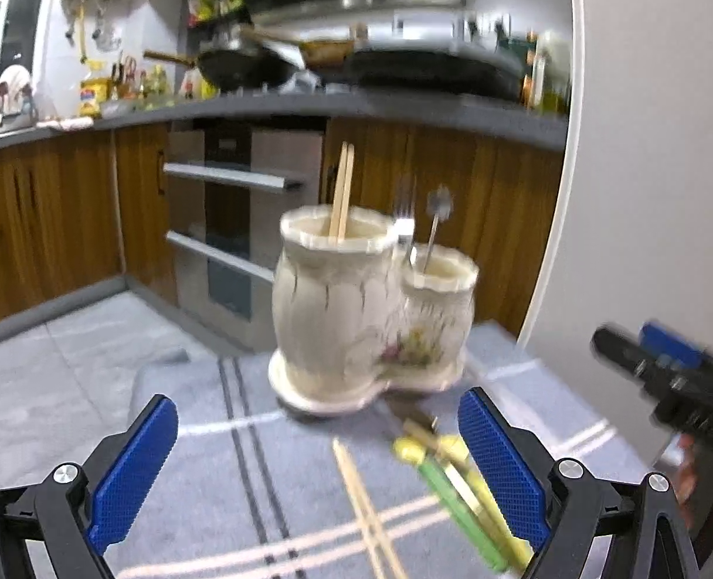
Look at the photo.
> Quick one: depth of the point at (382, 363) in millimetres?
281
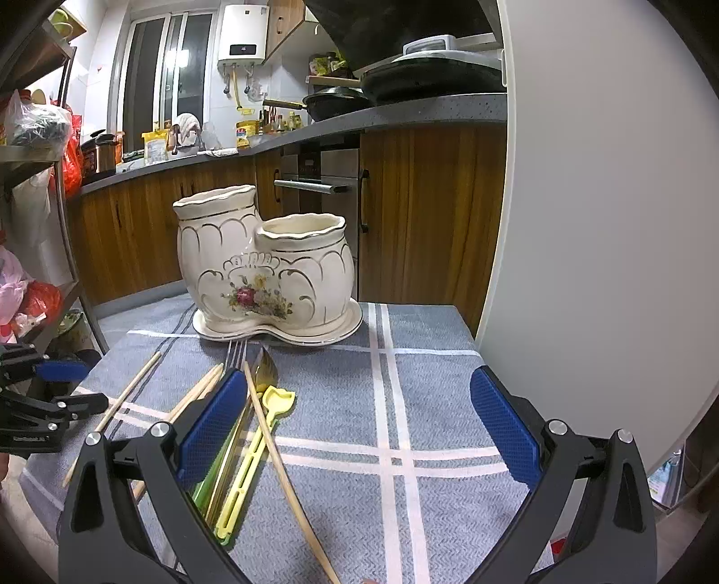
> Quick one: depth of the point at (534, 285) in millimetres?
232
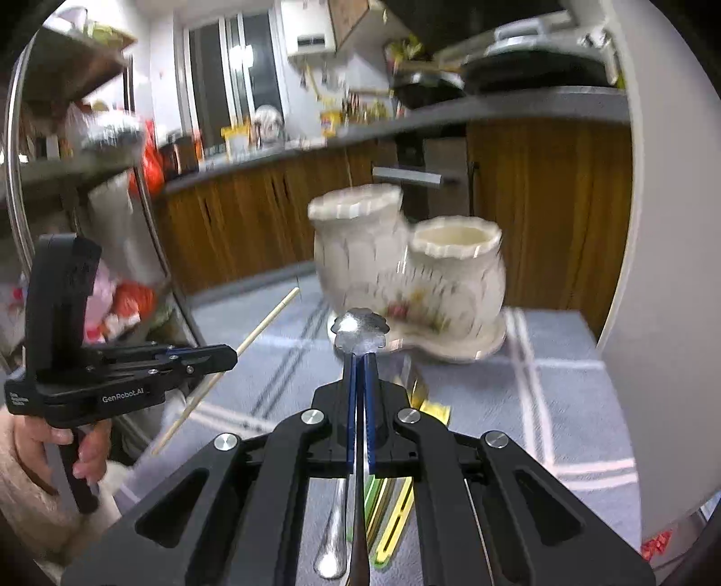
> Quick one: depth of the point at (178, 201) in millimetres?
1257
